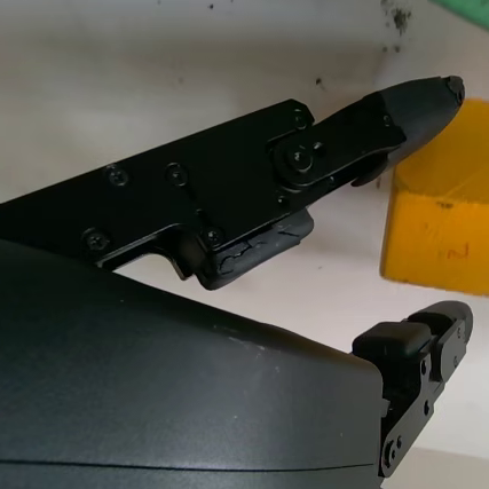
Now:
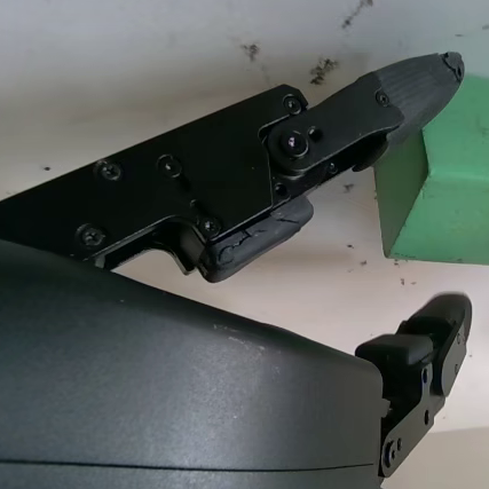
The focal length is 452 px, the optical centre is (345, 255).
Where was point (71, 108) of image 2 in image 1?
out of view
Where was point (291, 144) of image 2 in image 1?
moved
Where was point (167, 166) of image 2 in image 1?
on the gripper
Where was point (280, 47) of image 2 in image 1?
out of view
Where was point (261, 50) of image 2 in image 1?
out of view
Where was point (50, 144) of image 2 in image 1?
out of view
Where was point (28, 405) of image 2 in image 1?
on the gripper
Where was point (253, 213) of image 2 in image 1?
on the gripper
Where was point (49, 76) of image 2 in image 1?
out of view
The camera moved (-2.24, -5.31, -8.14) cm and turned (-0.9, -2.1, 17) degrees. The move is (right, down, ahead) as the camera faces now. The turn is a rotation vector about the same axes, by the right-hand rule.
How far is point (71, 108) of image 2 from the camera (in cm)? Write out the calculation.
Match in image 1: out of view, so can't triangulate
Depth by eye ≈ 15.7 cm
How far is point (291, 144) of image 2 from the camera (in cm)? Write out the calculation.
Match in image 1: it moved, so can't triangulate
Depth by eye ≈ 9.0 cm
